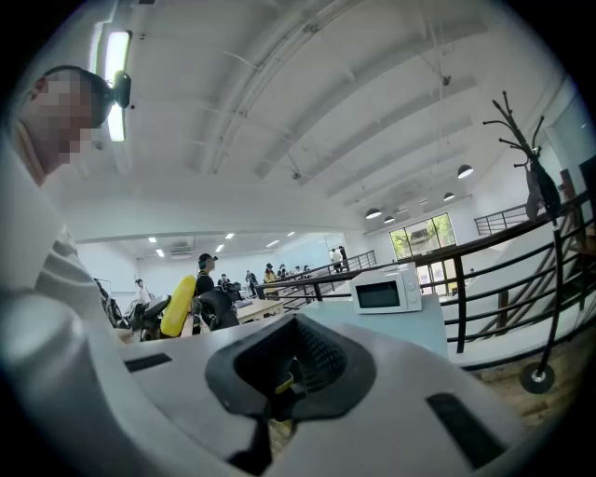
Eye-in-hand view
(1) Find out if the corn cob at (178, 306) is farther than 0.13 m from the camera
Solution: yes
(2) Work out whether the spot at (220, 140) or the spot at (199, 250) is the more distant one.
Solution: the spot at (199, 250)
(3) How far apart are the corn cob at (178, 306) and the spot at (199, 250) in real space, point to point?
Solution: 7.07 m
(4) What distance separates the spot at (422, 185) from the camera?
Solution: 5.02 m
